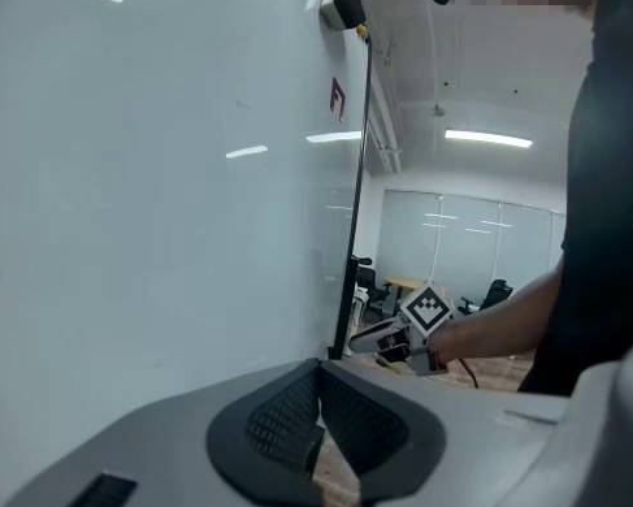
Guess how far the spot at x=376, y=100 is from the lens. The spot at x=376, y=100 sits about 177.9cm away.
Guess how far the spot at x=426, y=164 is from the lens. The spot at x=426, y=164 sits about 319.7cm away.
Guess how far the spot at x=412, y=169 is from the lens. The spot at x=412, y=169 sits about 331.0cm away.
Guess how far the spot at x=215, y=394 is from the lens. The spot at x=215, y=394 sits about 6.5cm away.
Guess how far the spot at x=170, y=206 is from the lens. The spot at x=170, y=206 sits about 9.5cm away.
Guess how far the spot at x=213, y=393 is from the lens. The spot at x=213, y=393 sits about 6.6cm away.
